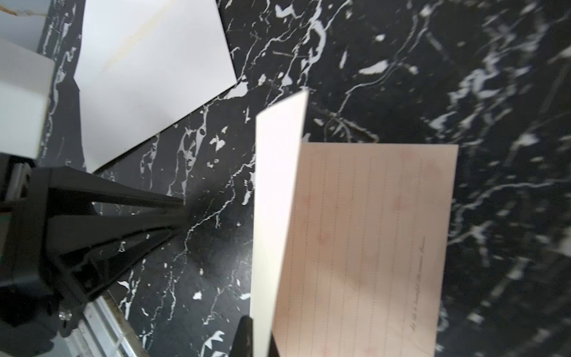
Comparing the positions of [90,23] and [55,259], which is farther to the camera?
[90,23]

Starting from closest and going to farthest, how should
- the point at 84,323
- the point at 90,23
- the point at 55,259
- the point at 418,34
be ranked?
the point at 55,259 → the point at 418,34 → the point at 84,323 → the point at 90,23

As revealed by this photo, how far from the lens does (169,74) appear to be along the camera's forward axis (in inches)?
8.73

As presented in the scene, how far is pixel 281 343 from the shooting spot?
0.151 meters

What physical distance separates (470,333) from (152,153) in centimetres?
26.7

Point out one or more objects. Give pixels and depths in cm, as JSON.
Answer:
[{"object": "letter paper", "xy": [366, 252], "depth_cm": 14.4}]

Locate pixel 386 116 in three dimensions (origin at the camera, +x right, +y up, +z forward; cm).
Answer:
(5.9, 3.4, 15.3)

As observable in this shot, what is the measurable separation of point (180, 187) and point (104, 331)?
0.185 meters

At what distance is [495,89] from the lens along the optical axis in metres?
0.137

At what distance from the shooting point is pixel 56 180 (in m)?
0.121

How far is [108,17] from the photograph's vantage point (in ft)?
0.864

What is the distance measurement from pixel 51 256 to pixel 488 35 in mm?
238

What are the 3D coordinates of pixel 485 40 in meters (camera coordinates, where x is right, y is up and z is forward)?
(0.101, 0.065, 0.140)

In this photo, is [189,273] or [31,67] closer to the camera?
[31,67]

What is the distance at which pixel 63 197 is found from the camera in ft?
0.398

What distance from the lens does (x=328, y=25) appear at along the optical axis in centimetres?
17.1

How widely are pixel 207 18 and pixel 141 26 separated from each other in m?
0.089

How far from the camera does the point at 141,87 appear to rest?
23.6 centimetres
